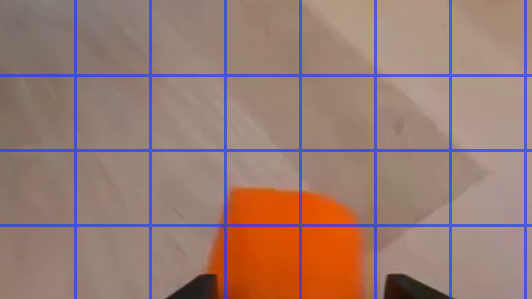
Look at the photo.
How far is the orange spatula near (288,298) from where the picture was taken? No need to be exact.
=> 11 centimeters.
